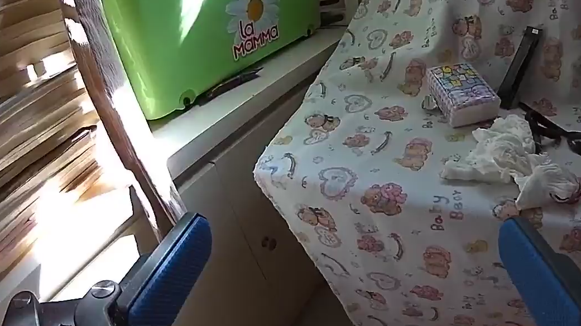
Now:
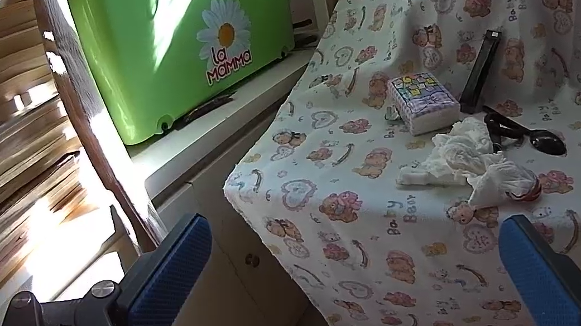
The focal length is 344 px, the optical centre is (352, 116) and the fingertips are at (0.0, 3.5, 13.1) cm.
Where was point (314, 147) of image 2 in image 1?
[350, 133]
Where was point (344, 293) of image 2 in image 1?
[369, 284]
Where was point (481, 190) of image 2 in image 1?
[528, 191]
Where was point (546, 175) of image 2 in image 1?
out of view
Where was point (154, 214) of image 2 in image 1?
[176, 196]
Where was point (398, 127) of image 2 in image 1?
[436, 118]
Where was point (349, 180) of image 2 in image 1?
[390, 170]
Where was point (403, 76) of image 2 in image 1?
[442, 65]
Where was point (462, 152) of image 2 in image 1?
[511, 151]
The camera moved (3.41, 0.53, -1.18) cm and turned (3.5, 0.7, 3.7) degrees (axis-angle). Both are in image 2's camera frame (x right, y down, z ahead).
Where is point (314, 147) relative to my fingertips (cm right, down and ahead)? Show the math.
In image 1: (350, 133)
Lens distortion: small
Without the rotation = (350, 133) rotated by (-3.5, -0.7, -3.7) degrees = (348, 154)
Parallax in x = 348 - 314 = 34 px
Pixels from centre = 348 - 352 = -4 px
Depth = (focal length * move right - pixels from centre * move ahead) / parallax = (344 * 3.41 - (-4) * (-1.18)) / 34 = (1173.04 - 4.72) / 34 = 1168.32 / 34 = 34.4 cm
Right of the camera = (x - centre x) * depth / focal length = (314 - 352) * 34.4 / 344 = -3.8 cm
Down from the camera = (y - centre y) * depth / focal length = (147 - 116) * 34.4 / 344 = 3.1 cm
From the fingertips = (right, down, depth) - fingertips = (-3.8, 3.1, 34.4) - (0.0, 3.5, 13.1) = (-3.8, -0.4, 21.3) cm
Between the fingers? no
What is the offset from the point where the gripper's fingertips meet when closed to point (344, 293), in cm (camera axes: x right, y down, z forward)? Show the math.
In image 1: (369, 284)
Lens distortion: too large to triangulate
Depth: about 32.4 cm
Right of the camera: about -0.9 cm
Down from the camera: about 18.5 cm
From the fingertips = (right, down, depth) - fingertips = (-0.9, 18.5, 32.4) - (0.0, 3.5, 13.1) = (-0.9, 15.0, 19.3) cm
Between the fingers? no
